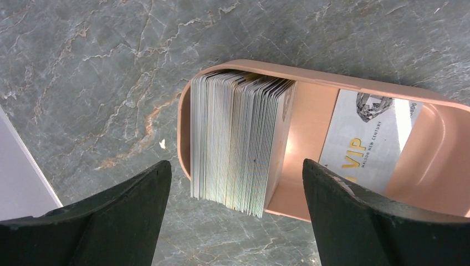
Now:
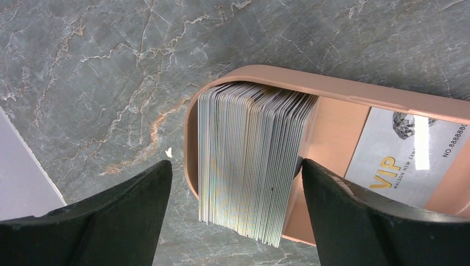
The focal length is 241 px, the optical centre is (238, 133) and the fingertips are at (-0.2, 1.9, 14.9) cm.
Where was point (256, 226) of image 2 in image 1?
[242, 198]
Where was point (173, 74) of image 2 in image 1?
[167, 70]
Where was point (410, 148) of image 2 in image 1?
[373, 129]
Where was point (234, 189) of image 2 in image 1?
[222, 164]
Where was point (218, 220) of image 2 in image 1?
[207, 194]
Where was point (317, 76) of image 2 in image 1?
[291, 67]
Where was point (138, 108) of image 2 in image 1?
[134, 103]
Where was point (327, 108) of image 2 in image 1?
[302, 95]
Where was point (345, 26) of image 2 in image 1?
[313, 27]
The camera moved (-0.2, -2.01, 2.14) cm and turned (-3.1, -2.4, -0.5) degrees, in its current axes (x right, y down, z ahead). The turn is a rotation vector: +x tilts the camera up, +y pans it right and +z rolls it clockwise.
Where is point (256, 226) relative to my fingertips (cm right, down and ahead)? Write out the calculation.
Match in image 1: (242, 198)
Lens distortion: small
Without the rotation = (242, 198) rotated by (3.1, 2.4, 0.5) degrees = (251, 184)
Disparity in y = 184 - 226 = -42 px
Pixels from centre = 184 - 133 = 51 px
Depth = (focal length × move down - pixels from centre × move ahead) / disparity = (241 × (-2.01) - 51 × 2.14) / (-42) = (-484.41 - 109.14) / (-42) = -593.55 / (-42) = 14.1 cm
Right of the camera = (x - centre x) × depth / focal length = (256 - 238) × 14.1 / 241 = 1.1 cm
Down from the camera = (y - centre y) × depth / focal length = (226 - 133) × 14.1 / 241 = 5.4 cm
From the fingertips = (right, down, depth) - fingertips = (1.1, 5.4, 14.1) - (-0.2, 1.9, 14.9) = (1.3, 3.5, -0.8) cm
Between the fingers? maybe
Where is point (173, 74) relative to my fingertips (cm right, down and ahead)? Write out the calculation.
Match in image 1: (167, 70)
Lens distortion: small
Without the rotation = (167, 70) rotated by (3.1, 2.4, 0.5) degrees = (177, 56)
Disparity in y = 56 - 74 = -18 px
Pixels from centre = 56 - 133 = -77 px
Depth = (focal length × move down - pixels from centre × move ahead) / disparity = (241 × (-2.01) - (-77) × 2.14) / (-18) = (-484.41 - (-164.78)) / (-18) = -319.63 / (-18) = 17.8 cm
Right of the camera = (x - centre x) × depth / focal length = (173 - 238) × 17.8 / 241 = -4.8 cm
Down from the camera = (y - centre y) × depth / focal length = (74 - 133) × 17.8 / 241 = -4.4 cm
From the fingertips = (right, down, depth) - fingertips = (-4.8, -4.4, 17.8) - (-0.2, 1.9, 14.9) = (-4.6, -6.3, 2.9) cm
Between the fingers? no
